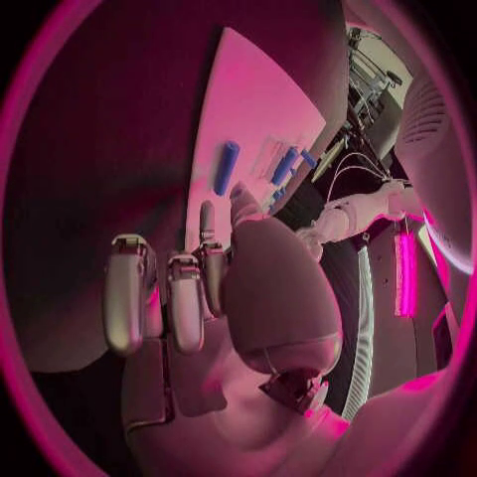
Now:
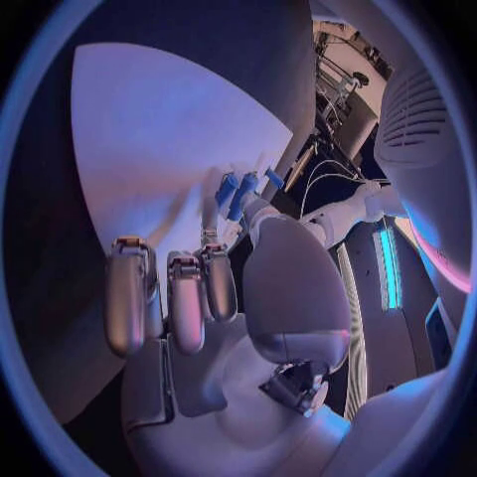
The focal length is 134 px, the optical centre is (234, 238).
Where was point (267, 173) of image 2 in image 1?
[302, 153]
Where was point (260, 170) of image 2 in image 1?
[299, 147]
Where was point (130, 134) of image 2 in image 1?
[234, 92]
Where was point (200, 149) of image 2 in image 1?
[265, 118]
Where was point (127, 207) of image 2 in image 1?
[216, 142]
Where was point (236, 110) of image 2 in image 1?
[290, 96]
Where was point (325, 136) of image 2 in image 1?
[356, 131]
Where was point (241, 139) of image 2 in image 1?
[290, 118]
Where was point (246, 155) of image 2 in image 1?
[290, 132]
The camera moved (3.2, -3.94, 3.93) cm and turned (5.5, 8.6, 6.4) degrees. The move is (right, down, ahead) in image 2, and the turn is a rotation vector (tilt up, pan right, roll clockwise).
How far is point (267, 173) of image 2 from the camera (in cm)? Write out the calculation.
In image 1: (302, 153)
Lens distortion: too large to triangulate
Depth by eye ≈ 26.2 cm
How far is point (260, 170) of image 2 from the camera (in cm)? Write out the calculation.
In image 1: (299, 147)
Lens distortion: too large to triangulate
Depth by eye ≈ 24.5 cm
